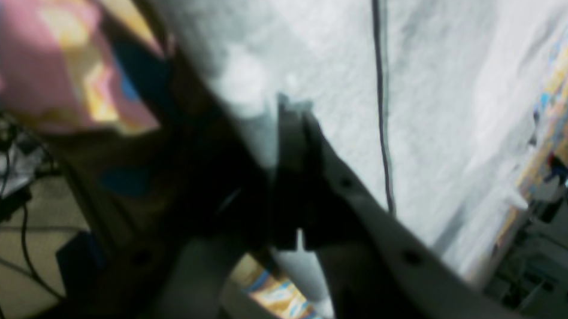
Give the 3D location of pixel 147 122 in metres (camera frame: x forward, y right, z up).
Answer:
(0.094, -0.039, 0.011)

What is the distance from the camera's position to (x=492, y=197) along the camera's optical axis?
0.485 meters

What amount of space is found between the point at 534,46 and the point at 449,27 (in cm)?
19.7

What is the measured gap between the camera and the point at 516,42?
26.3cm

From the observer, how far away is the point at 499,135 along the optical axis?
0.358m

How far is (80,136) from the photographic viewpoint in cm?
8.9

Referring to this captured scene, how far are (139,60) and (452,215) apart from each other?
377 millimetres

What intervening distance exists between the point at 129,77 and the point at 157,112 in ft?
0.039

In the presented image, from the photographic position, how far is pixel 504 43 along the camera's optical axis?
24.8cm

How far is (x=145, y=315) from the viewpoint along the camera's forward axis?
0.172 ft

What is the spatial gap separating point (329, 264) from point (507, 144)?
0.415 metres

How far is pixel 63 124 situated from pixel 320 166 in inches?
2.72

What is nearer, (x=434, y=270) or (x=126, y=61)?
(x=434, y=270)

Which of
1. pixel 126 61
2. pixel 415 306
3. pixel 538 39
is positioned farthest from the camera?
pixel 538 39

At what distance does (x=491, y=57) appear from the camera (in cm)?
24.2

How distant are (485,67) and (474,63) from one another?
0.090 ft

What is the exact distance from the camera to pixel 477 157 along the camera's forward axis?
1.094 feet

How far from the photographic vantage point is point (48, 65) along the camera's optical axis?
0.076 meters

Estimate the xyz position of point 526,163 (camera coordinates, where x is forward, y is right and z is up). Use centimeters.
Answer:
(56.5, 42.4, -0.7)

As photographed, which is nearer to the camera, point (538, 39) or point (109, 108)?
point (109, 108)

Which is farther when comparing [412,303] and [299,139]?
[299,139]

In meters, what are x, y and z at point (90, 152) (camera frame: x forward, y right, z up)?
(0.092, -0.055, 0.002)

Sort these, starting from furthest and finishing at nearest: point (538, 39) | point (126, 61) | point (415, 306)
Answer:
point (538, 39), point (126, 61), point (415, 306)
